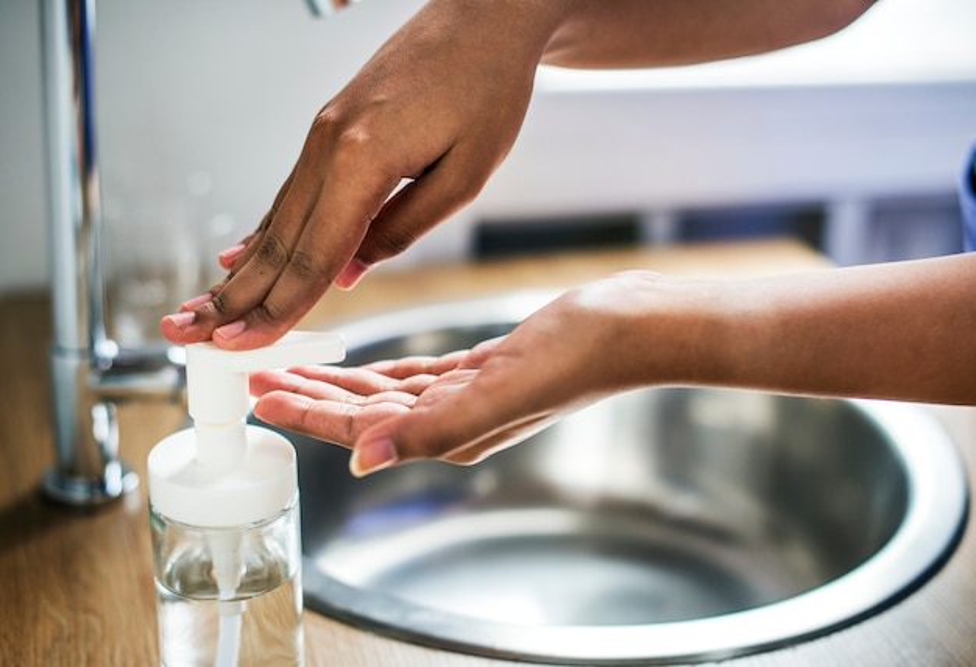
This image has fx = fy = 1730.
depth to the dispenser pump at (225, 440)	687 millimetres
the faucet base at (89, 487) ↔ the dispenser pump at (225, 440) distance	246 millimetres
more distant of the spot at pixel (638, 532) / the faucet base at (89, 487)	the spot at pixel (638, 532)
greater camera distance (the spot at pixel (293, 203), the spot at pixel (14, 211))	the spot at pixel (14, 211)
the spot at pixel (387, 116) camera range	761 millimetres
